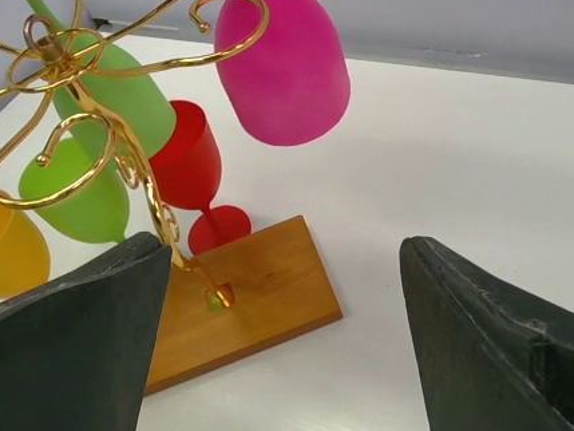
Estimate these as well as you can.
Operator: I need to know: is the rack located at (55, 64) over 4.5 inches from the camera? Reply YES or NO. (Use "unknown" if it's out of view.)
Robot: YES
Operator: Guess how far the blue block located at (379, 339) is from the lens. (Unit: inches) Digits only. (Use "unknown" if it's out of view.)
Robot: unknown
